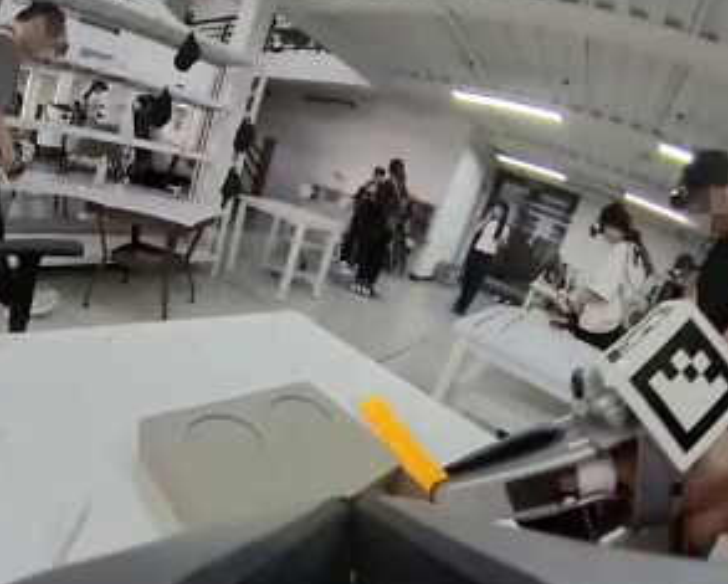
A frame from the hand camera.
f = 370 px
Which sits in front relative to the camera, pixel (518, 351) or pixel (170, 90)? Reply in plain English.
The closer one is pixel (518, 351).
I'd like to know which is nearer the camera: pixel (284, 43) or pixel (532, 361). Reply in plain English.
Pixel (532, 361) is closer to the camera.
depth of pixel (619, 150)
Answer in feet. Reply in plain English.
Close to 14.1 ft.
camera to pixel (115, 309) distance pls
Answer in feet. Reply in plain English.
Estimated at 6.7 ft.
